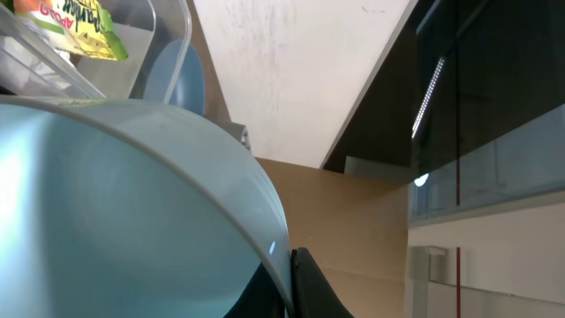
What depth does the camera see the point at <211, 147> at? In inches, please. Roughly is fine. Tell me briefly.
The depth is 3 in.
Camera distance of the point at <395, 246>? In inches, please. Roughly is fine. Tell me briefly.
Approximately 48 in.
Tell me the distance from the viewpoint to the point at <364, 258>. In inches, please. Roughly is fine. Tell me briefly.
Somewhere near 47 in.
